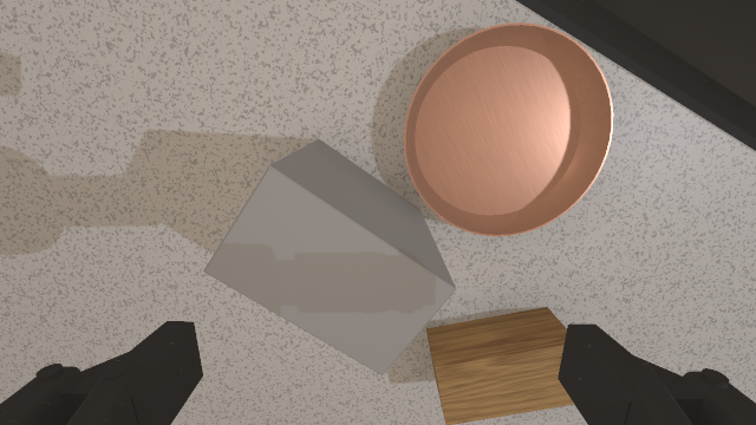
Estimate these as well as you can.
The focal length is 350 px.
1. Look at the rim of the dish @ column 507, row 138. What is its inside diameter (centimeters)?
13.2 centimeters
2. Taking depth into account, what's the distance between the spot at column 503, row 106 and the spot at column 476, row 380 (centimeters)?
19.5 centimeters
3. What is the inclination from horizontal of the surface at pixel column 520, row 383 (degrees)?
0°
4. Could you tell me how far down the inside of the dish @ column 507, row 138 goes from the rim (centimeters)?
2.0 centimeters
